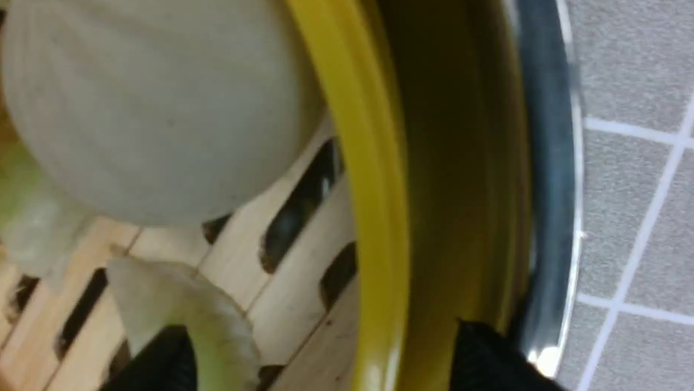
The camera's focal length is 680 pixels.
**The spot at pixel x=490, y=380 — depth? A rough figure will do. Answer in a sentence.**
I'd estimate 10 cm.

**What is the distance between the camera and the spot at pixel x=609, y=76? A rough figure will do. Tell me briefly.**
Approximately 16 cm.

**Seen from the camera, which is farther off, the spot at pixel x=480, y=347 or the spot at pixel x=587, y=127? Answer in a sentence.**
It's the spot at pixel x=587, y=127.

**depth of the spot at pixel x=586, y=61
A rough figure will do. Tell me briefly.**
Roughly 16 cm from the viewpoint.

**Would the spot at pixel x=635, y=136 be more than 40 cm from the camera in this shot? Answer yes or no.**
no

**Tell me if the spot at pixel x=631, y=100 is beyond 8.9 cm from the camera. Answer yes or no.**
yes

